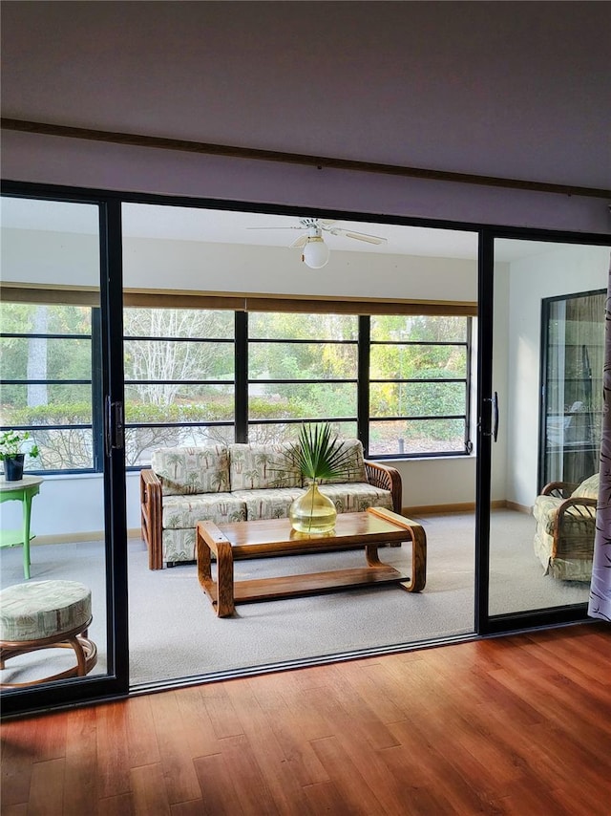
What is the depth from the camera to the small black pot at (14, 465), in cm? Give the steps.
Edge pixels: (13, 455), (13, 481)
Real size parallel to the image plane ~ 10.4 cm
Size in the image = 481 - 455 = 26 px
Focal length ~ 610 px
Distance from the camera = focal length * real size / size in the image = 610 * 10.4 / 26 = 244.0 cm
